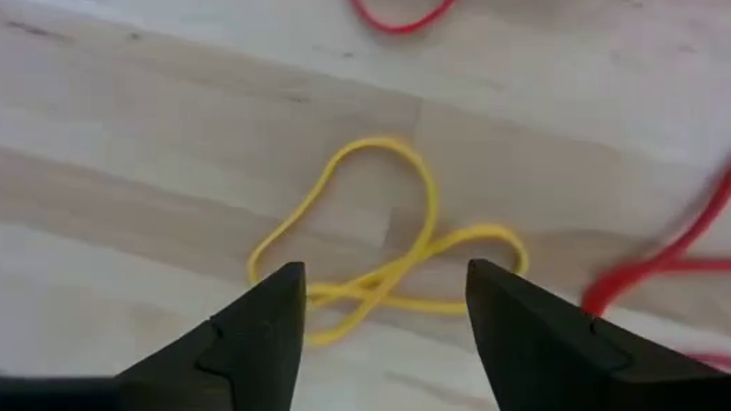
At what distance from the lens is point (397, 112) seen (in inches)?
4.71

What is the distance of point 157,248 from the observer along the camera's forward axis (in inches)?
5.70

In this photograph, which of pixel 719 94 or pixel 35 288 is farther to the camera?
pixel 35 288

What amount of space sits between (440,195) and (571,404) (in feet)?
0.22

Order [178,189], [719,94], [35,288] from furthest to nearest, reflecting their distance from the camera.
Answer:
[35,288], [178,189], [719,94]

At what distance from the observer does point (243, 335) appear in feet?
0.23

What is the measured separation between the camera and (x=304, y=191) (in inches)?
5.17

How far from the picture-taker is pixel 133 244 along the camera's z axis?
145mm

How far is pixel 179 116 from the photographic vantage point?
0.417 ft

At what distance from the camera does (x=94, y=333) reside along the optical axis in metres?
0.16

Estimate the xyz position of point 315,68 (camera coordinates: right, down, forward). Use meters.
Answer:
(-0.013, -0.036, 0.118)

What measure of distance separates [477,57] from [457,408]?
115 mm

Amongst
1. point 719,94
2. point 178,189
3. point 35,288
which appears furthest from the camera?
point 35,288

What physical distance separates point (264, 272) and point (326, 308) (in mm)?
23

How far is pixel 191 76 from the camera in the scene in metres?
0.12

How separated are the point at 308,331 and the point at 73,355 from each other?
0.313ft

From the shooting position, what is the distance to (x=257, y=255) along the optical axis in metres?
0.14

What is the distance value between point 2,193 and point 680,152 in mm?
203

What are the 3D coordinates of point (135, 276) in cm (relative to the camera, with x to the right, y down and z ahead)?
(-7.8, 2.4, 15.0)

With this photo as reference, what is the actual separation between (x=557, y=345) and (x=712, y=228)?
0.08 m

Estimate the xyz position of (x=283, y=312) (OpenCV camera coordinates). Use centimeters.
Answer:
(-1.5, 1.9, 8.0)

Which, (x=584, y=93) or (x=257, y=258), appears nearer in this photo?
(x=584, y=93)
